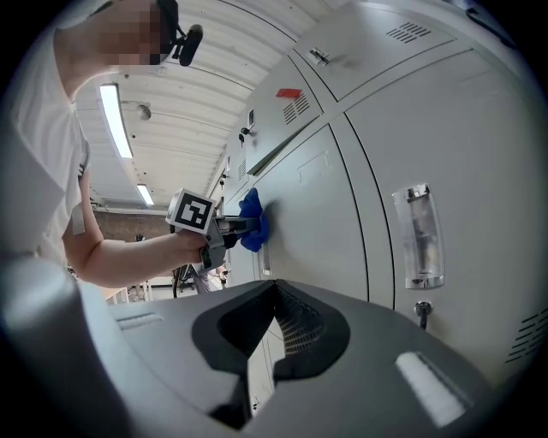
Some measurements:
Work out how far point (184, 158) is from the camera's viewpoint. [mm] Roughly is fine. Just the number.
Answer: 2022
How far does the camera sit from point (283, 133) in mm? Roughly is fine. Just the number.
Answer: 261
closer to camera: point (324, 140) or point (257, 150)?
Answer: point (324, 140)
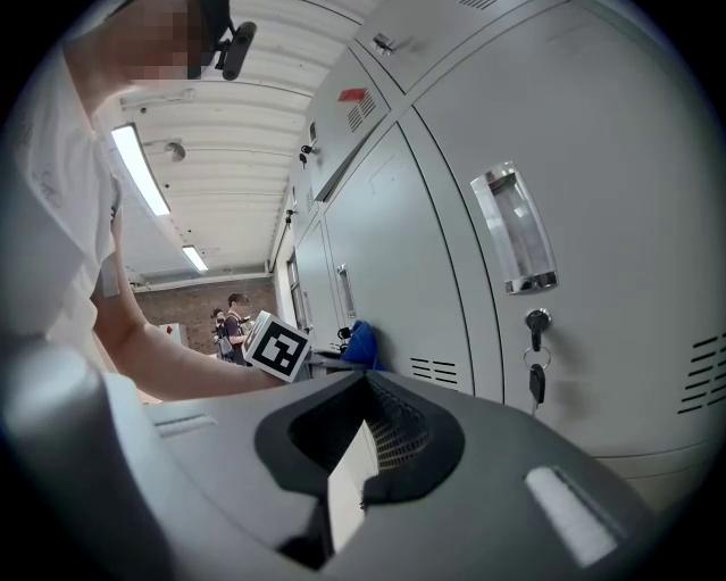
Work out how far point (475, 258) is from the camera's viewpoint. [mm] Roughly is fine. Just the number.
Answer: 138
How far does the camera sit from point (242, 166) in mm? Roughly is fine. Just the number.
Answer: 1447
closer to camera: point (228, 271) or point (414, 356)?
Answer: point (414, 356)
